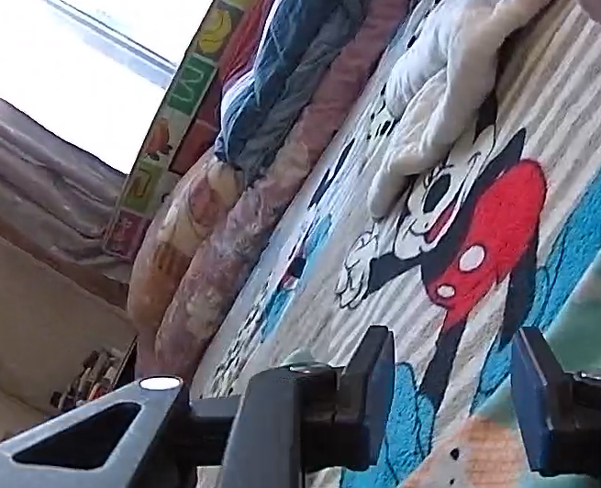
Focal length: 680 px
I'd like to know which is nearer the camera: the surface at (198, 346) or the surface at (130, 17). the surface at (198, 346)
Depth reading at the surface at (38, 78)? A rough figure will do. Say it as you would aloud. one hundred ninety-six centimetres
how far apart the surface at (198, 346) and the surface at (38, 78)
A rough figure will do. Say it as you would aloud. ninety-nine centimetres
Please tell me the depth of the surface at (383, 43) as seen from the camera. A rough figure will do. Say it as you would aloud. one hundred twenty centimetres
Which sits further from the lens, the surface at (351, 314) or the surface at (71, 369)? the surface at (71, 369)
